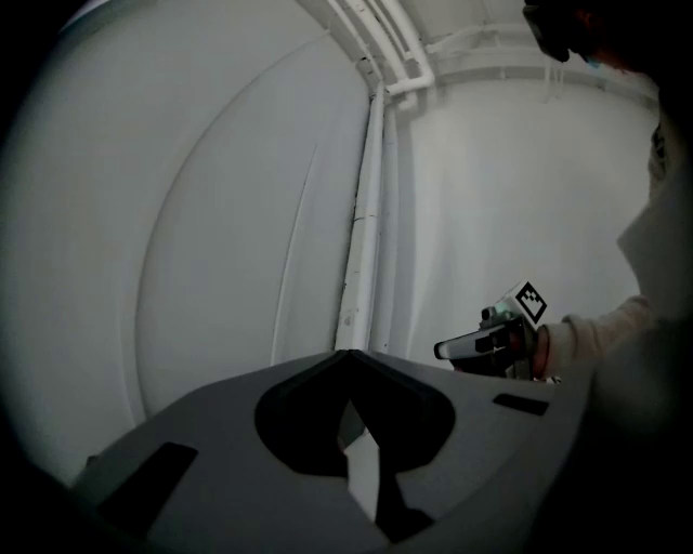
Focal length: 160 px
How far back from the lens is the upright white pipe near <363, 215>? About 22.3 inches from the camera.
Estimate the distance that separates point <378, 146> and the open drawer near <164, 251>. I can't spot any open drawer.
